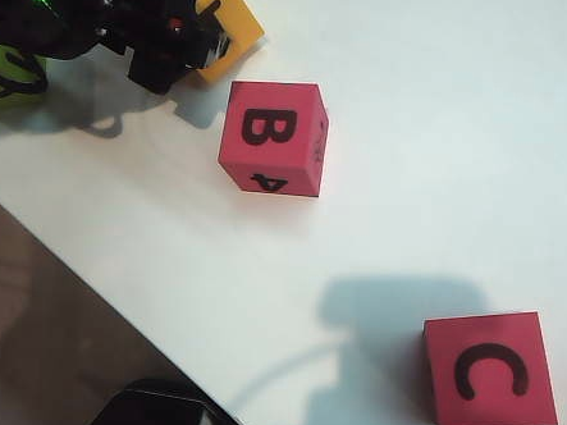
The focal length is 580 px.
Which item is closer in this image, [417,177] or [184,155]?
[417,177]

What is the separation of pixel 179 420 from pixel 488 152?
78.2 centimetres

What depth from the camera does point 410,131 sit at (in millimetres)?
362

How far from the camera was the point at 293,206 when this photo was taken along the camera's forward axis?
1.191 ft

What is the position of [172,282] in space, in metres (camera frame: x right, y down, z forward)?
(-0.070, 0.044, 0.365)

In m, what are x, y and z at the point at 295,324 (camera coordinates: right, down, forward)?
(0.007, 0.066, 0.341)

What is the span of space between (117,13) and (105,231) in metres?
0.147

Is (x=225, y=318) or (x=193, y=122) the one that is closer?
(x=225, y=318)

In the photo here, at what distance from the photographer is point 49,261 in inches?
47.94

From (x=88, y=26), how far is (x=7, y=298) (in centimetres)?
108.4

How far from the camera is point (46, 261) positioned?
4.000 ft

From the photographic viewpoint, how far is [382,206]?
0.351m

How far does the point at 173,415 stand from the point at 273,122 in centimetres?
77.3

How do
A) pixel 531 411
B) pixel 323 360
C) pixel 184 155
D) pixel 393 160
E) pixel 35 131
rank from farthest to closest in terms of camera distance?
pixel 35 131
pixel 184 155
pixel 393 160
pixel 323 360
pixel 531 411

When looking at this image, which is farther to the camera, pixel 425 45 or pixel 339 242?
pixel 425 45

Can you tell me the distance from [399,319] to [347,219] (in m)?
0.067

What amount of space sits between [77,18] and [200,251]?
0.501 ft

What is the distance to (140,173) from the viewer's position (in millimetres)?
392

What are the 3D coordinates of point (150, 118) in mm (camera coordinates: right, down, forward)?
(-92, -65, 402)

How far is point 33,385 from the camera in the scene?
1.153m

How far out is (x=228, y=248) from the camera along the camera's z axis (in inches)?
14.31

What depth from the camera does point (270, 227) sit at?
36.2 cm

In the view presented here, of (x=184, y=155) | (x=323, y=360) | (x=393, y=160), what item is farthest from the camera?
(x=184, y=155)
